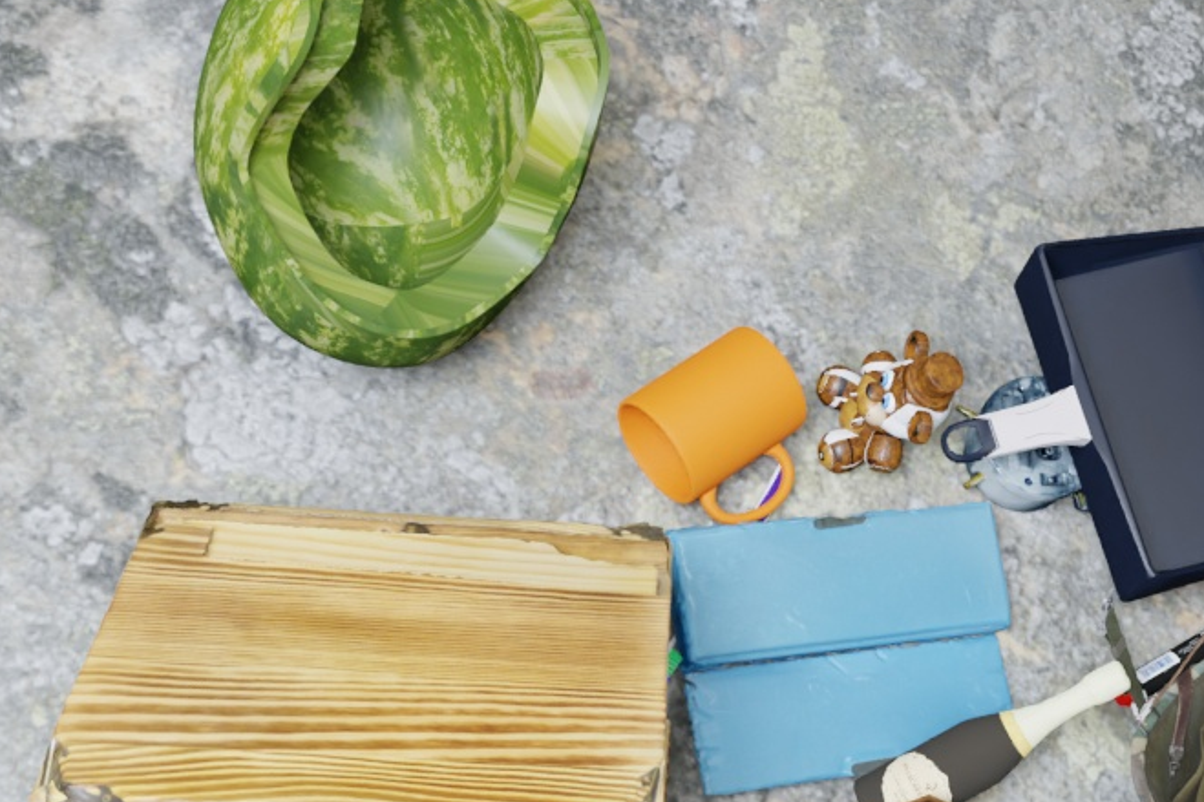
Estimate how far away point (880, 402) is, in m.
1.073
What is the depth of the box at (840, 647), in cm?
109.0
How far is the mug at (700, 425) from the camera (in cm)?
108.4
